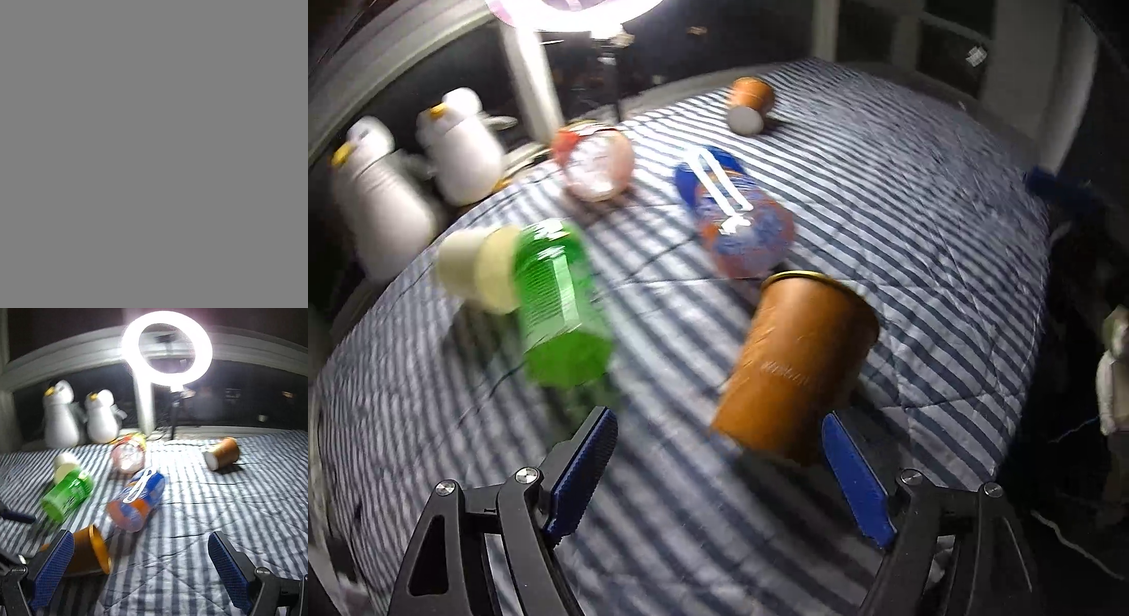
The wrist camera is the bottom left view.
How far off is the bed at (276,513) from whoever took this picture? 31.1 cm.
does the spot at (239,501) exceed 10 cm in distance from the camera Yes.
Guess how far the spot at (102,511) is from the lens. 35.7 cm.
Distance of the bed at (276,513) relative to the spot at (239,501)? 8.4 cm.
What depth does the camera see the spot at (10,423) at? 76.2 cm.
From the camera, how far is the spot at (189,324)? 40.6 cm.
how far is the spot at (102,602) from the spot at (10,423) in real life 97.9 cm.
If you measured straight from the spot at (172,394) to the spot at (189,324) with a ruler, what would you get? 27.9 cm.
